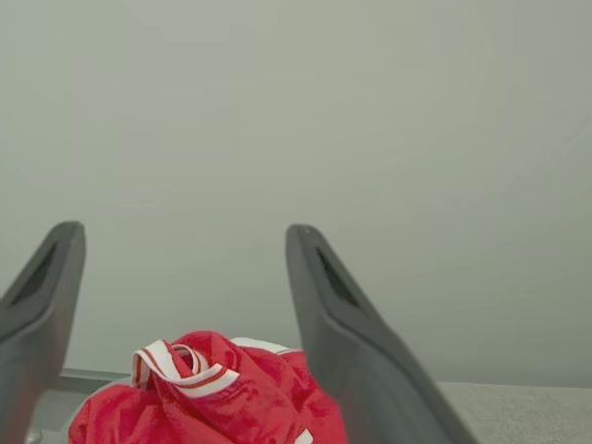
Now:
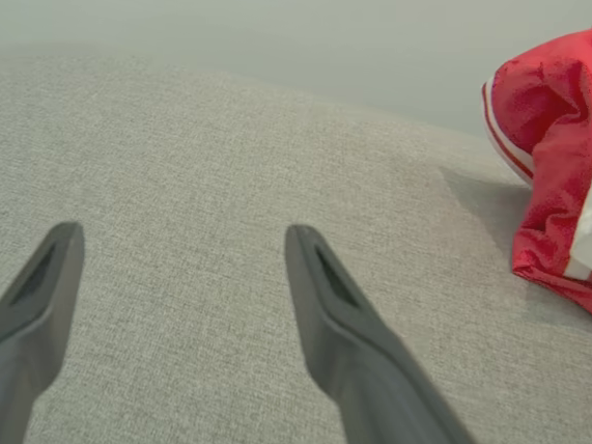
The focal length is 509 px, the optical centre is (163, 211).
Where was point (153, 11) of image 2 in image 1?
[211, 256]
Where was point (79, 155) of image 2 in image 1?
out of view
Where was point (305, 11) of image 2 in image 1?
[381, 226]
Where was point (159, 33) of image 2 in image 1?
[222, 274]
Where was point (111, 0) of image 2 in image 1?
[163, 253]
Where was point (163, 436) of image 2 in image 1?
out of view
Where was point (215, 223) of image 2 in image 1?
out of view
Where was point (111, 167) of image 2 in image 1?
out of view
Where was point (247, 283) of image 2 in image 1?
out of view
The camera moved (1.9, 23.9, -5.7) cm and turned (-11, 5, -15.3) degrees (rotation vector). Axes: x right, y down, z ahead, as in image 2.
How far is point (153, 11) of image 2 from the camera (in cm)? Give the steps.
Match in image 1: (211, 256)
Lens distortion: small
With the camera's turn undone = (211, 256) rotated by (11, -5, 15.3) degrees = (166, 164)
Shift in y = 164 - 11 = 153 px
Pixels from centre = 164 - 211 = -47 px
Depth = (focal length * move down - pixels from centre * move ahead) / shift = (509 * 23.9 - (-47) * (-5.7)) / 153 = (12165.1 - 267.9) / 153 = 11897.2 / 153 = 77.8 cm
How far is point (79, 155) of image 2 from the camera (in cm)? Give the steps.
Match in image 1: out of view, so can't triangulate
Estimated depth: about 32.9 cm
